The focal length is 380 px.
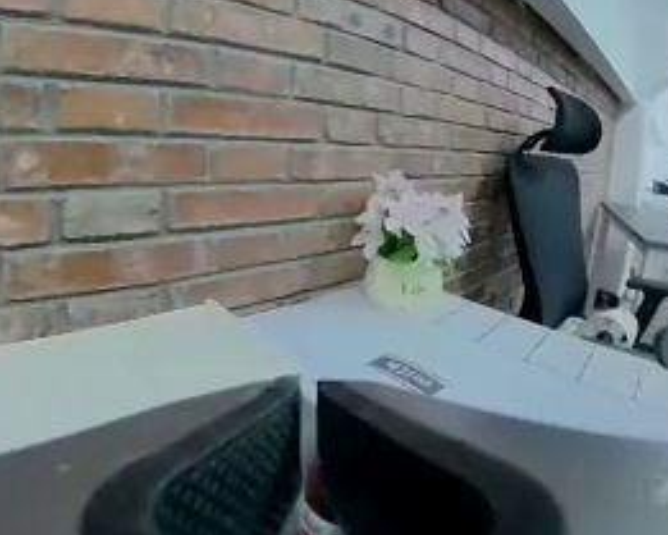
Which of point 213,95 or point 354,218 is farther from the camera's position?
point 354,218

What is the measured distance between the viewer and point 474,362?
1.541ft

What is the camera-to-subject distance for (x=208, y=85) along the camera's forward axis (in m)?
0.412

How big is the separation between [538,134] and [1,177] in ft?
3.784

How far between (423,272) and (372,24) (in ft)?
1.358

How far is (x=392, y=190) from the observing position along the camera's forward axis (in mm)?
593

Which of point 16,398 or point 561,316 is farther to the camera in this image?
point 561,316

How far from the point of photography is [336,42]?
0.520m

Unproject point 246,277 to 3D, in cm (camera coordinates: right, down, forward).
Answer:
(-12.1, 1.6, 53.3)

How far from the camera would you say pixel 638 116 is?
83.88 inches

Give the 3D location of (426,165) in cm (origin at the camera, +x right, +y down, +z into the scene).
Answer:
(18.9, -20.3, 75.6)

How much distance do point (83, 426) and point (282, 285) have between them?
38.5 cm

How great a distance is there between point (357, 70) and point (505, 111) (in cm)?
59.5

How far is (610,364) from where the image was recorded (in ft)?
1.500

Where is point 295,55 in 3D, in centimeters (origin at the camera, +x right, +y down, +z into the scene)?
(-5.1, -29.3, 48.0)

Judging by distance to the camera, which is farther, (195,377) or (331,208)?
(331,208)

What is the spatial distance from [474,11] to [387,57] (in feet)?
1.202

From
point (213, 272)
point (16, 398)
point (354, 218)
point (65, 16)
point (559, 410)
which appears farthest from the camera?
point (354, 218)

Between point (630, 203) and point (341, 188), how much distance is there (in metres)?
2.655

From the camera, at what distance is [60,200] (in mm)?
341

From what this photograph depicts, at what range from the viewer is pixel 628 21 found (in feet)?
4.890

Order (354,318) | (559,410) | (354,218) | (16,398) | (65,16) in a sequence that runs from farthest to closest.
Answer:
(354,218) > (354,318) > (559,410) > (65,16) > (16,398)

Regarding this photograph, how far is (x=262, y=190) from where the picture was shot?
510mm
